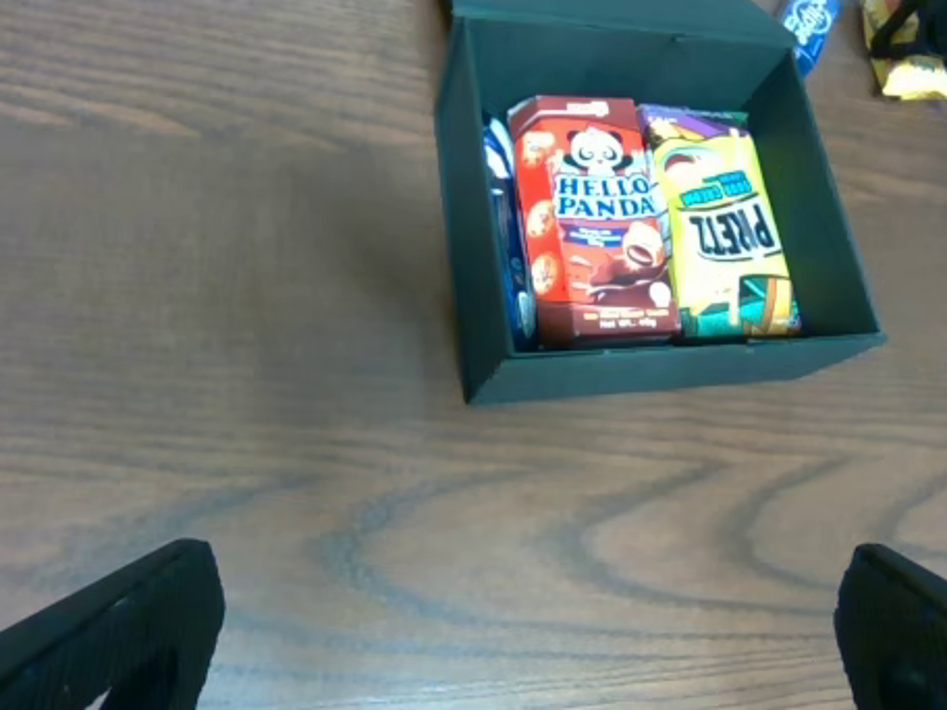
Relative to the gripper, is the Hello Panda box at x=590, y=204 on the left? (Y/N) N
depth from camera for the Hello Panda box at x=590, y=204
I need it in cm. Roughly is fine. Its depth is about 35 cm.
